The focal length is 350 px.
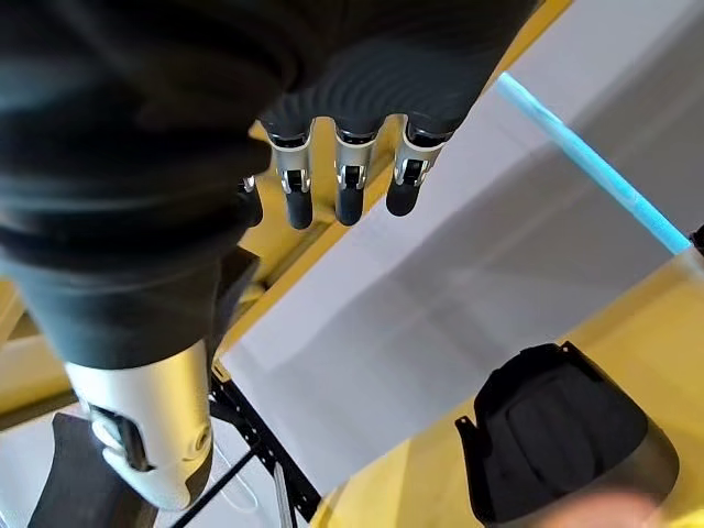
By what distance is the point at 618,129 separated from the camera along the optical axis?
0.621 meters

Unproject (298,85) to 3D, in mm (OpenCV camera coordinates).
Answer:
(-7, -36, 64)

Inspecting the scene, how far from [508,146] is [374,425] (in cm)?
68.5

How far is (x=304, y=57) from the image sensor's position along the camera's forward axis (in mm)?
57

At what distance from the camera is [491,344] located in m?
0.733

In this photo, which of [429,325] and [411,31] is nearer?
[411,31]

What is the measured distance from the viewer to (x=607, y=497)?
170 millimetres

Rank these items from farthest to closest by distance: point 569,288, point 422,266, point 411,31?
point 422,266, point 569,288, point 411,31

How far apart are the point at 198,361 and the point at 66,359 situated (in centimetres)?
2.3

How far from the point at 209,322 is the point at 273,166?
22.2cm

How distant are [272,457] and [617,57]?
938 millimetres

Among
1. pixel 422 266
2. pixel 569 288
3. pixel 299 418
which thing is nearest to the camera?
pixel 569 288

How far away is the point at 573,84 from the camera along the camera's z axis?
64.5cm

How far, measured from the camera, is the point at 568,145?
0.655m

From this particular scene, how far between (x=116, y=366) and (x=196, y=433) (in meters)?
0.027

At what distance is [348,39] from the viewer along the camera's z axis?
6.5 cm

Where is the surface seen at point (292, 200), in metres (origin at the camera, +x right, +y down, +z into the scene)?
(-0.024, -0.045, 0.192)

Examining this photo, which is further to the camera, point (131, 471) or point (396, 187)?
point (396, 187)

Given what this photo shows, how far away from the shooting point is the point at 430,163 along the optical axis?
156mm

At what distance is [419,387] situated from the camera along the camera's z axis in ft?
2.629

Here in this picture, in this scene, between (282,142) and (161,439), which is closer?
(161,439)

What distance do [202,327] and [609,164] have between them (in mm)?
799

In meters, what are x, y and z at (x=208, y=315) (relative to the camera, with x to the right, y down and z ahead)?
(-0.026, 0.007, 0.070)
